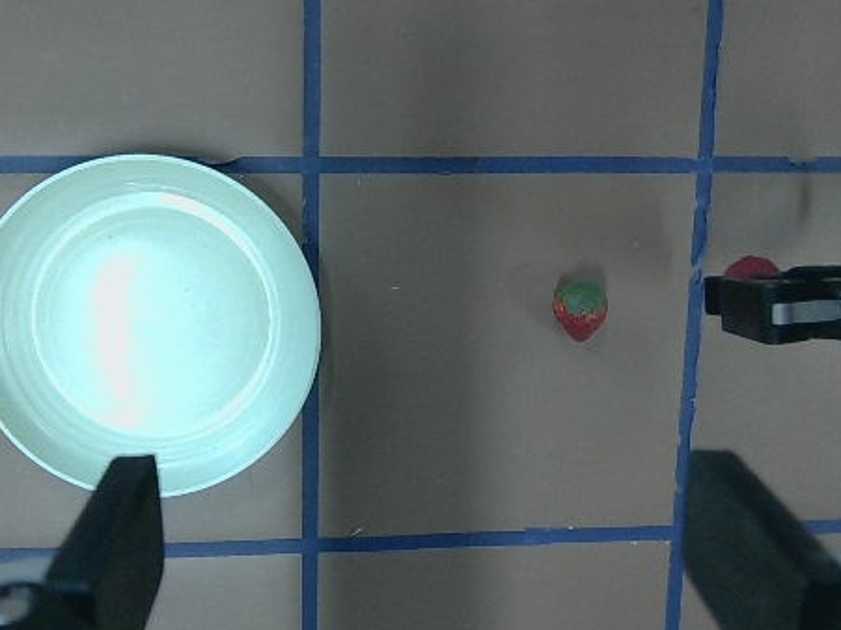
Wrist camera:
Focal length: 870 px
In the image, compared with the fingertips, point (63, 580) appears lower.
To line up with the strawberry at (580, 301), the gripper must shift right.
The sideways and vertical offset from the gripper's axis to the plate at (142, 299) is 0.144 m left and 0.055 m down.
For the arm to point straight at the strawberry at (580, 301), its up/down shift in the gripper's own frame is 0.056 m down.
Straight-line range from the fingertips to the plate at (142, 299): 0.372 m.
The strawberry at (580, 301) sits 0.505 m from the camera.
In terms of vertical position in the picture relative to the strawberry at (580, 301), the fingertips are further down.
